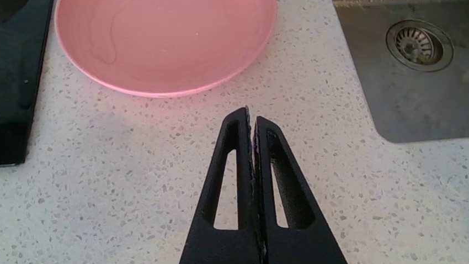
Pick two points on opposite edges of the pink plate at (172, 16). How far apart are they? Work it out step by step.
True size ≈ 20.5 cm
Endpoints: (55, 16), (276, 16)
Apparent size = 276 - 55 = 221 px
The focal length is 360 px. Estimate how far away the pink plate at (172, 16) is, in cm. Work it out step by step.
Depth = focal length × true size / apparent size = 360 × 20.5 / 221 = 33.4 cm
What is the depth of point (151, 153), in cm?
29.4
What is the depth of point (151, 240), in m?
0.262
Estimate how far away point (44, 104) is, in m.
0.314
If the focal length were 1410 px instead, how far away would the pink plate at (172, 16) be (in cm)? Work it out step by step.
Depth = focal length × true size / apparent size = 1410 × 20.5 / 221 = 130.8 cm
